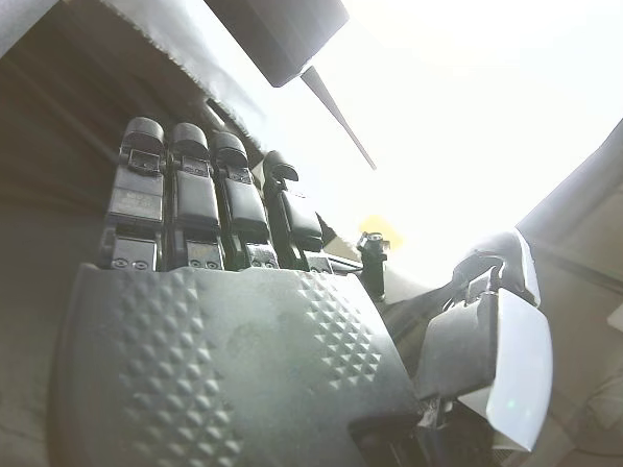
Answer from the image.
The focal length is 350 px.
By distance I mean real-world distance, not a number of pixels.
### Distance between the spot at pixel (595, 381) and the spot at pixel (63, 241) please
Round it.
195 centimeters.

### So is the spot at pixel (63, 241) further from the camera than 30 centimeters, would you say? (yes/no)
Yes.

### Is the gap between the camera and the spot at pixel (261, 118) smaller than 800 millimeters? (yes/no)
Yes.

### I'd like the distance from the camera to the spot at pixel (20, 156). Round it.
55 centimeters.

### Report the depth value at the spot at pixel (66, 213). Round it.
58 centimeters.

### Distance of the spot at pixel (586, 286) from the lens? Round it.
157 centimeters.

